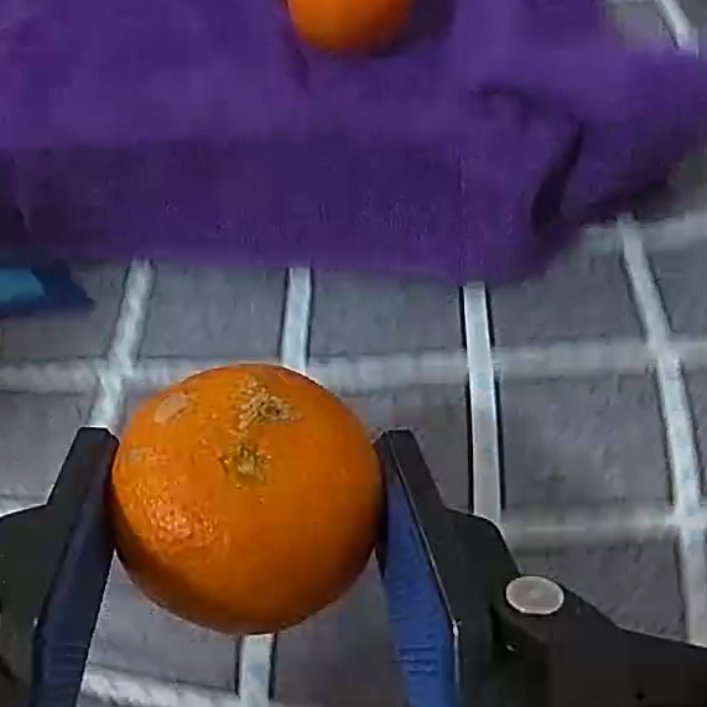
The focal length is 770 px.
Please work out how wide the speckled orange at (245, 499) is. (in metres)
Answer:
Approximately 0.037 metres.
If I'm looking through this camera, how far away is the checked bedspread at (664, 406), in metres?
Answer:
Close to 0.143 metres.
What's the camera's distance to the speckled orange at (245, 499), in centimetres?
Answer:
Looks like 9.5 centimetres.
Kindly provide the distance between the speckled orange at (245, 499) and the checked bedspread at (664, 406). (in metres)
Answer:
Approximately 0.102 metres.
